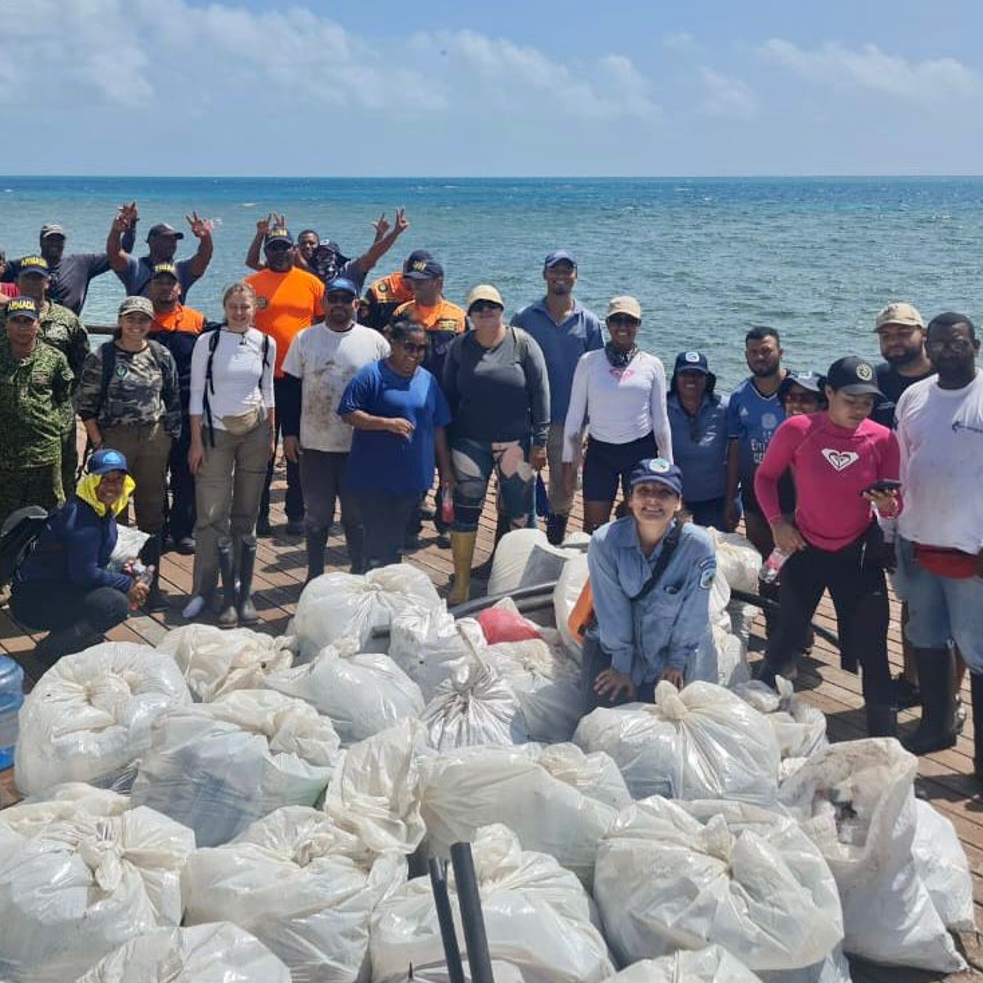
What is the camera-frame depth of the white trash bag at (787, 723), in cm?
419.9
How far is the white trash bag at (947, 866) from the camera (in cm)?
342.0
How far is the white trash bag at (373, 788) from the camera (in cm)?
332.8
